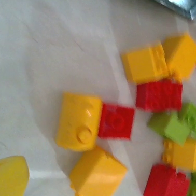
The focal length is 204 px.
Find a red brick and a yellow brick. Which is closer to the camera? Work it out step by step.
Red brick: at (166, 187), depth ≈ 21.1 cm
Yellow brick: at (96, 173), depth ≈ 17.1 cm
Compare the depths: 17.1 < 21.1
Closer: yellow brick
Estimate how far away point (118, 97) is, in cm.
21.0
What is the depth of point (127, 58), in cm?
19.9
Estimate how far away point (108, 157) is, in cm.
17.5
